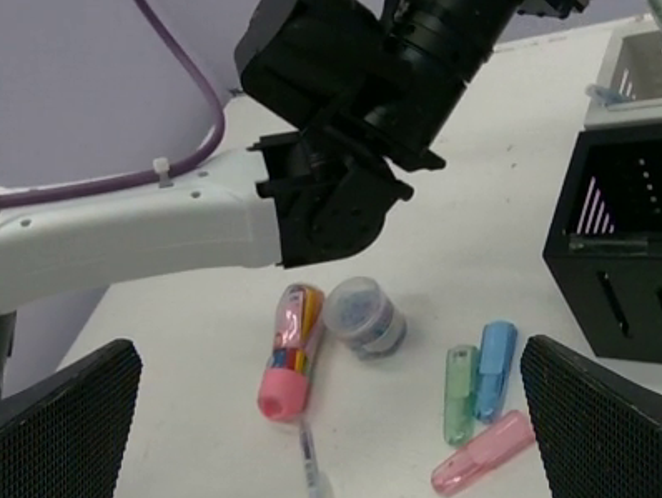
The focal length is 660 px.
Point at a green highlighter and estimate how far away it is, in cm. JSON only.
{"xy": [461, 365], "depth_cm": 52.7}
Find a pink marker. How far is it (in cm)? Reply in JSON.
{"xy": [509, 437], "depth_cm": 47.0}
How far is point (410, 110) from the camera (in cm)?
35.3
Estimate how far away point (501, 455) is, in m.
0.467
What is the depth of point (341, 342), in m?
0.631
